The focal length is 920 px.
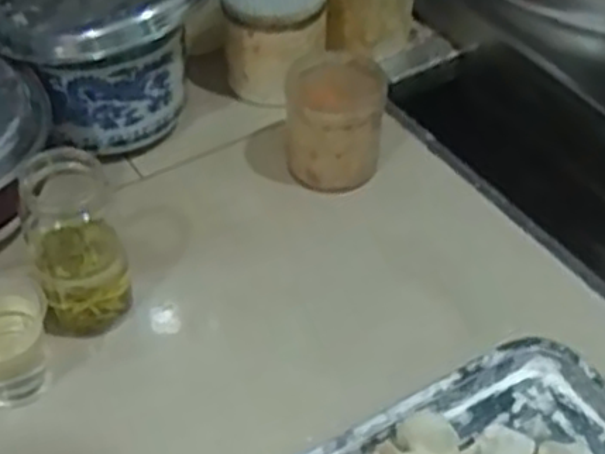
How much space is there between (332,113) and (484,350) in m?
0.23

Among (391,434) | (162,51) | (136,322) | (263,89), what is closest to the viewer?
(391,434)

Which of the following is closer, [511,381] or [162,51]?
[511,381]

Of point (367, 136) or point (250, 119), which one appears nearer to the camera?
point (367, 136)

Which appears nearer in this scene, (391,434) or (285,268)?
(391,434)

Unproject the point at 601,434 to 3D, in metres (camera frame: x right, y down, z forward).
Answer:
(0.206, 0.144, 0.643)

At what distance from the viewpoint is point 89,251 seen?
687mm

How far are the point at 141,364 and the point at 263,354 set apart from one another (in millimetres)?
92

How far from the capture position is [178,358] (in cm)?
69.4

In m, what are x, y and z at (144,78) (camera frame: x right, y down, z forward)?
(-0.135, -0.126, 0.788)

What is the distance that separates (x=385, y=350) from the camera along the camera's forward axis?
0.69 m

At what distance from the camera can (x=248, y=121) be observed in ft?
2.91

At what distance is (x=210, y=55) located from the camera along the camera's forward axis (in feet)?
3.18

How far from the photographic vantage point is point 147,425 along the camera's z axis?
2.160 feet

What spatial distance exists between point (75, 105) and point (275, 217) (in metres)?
0.19

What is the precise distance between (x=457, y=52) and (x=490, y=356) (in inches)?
16.84

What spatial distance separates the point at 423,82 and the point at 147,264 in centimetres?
37.3

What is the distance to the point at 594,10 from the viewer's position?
101.7 centimetres

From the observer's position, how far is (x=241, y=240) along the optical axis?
0.78m

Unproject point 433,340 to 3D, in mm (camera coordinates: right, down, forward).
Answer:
(98, 85, 694)

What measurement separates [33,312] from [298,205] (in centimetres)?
26.5

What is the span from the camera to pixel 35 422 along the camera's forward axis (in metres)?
0.65

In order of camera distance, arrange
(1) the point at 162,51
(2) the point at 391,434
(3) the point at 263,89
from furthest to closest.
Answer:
(3) the point at 263,89, (1) the point at 162,51, (2) the point at 391,434
